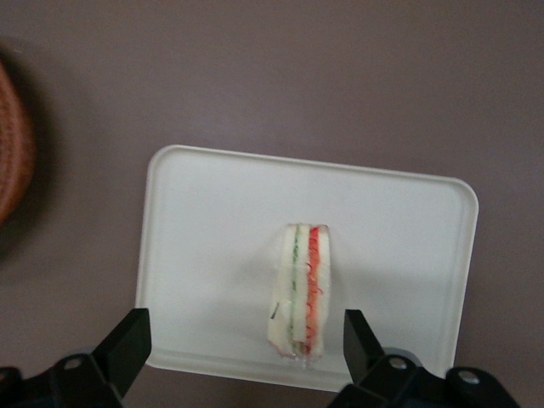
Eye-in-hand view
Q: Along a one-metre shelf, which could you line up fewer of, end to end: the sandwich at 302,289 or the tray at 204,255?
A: The tray.
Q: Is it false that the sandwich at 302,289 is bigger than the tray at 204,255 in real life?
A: Yes.
